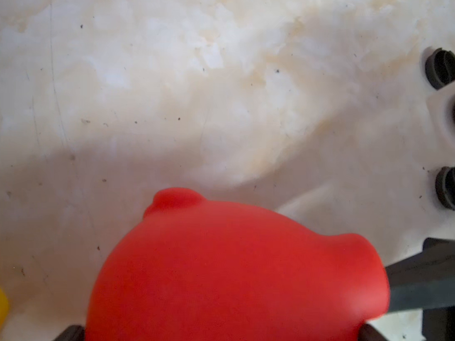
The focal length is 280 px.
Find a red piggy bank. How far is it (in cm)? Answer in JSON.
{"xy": [233, 301], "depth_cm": 7.4}
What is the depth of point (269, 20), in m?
0.204
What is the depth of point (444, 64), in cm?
24.2
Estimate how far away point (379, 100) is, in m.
0.224
